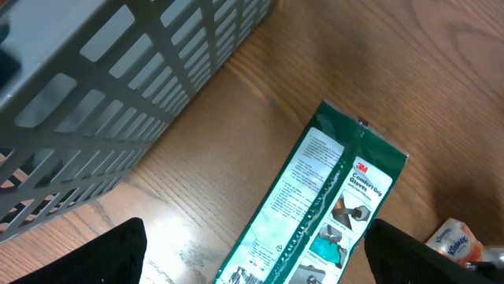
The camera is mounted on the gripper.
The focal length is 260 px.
The packet at [335, 181]: how far in front of the fingers, along the direction the hand points? Give it in cm.
Answer:
20.2 cm.
Should the jaws be shifted right to match up with the packet at [335, 181]? (yes/no)
Answer:
Yes.
